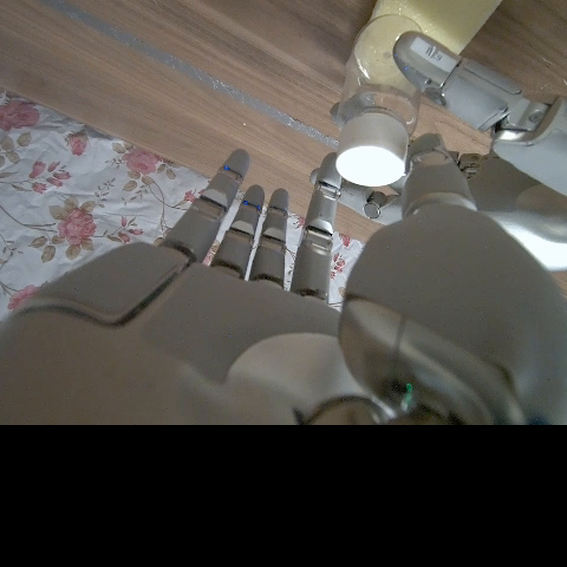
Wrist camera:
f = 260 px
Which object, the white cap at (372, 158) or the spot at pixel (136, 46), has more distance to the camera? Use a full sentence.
Between the spot at pixel (136, 46) and the white cap at (372, 158), the one that lies farther from the camera is the spot at pixel (136, 46).
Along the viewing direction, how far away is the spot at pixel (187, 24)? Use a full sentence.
The z-distance from the camera to the spot at pixel (187, 24) is 268 mm.
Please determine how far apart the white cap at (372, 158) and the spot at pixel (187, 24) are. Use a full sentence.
The 3D distance between the white cap at (372, 158) and the spot at pixel (187, 24) comes to 236 mm.
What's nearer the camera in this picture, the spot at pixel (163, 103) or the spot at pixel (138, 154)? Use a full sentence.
Between the spot at pixel (163, 103) and the spot at pixel (138, 154), the lens is nearest to the spot at pixel (163, 103).
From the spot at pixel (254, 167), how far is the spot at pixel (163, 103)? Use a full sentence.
Going straight from the spot at pixel (254, 167) to the spot at pixel (163, 103) covers 163 mm.
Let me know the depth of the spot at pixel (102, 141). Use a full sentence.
Looking through the camera, the spot at pixel (102, 141) is about 518 mm away.
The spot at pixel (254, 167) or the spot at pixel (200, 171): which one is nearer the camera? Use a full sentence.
Of the spot at pixel (254, 167) and the spot at pixel (200, 171), the lower depth value goes to the spot at pixel (254, 167).
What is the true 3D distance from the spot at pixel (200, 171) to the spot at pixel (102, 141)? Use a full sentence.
Measured point to point, the spot at pixel (200, 171) and the spot at pixel (102, 141) are 185 mm apart.
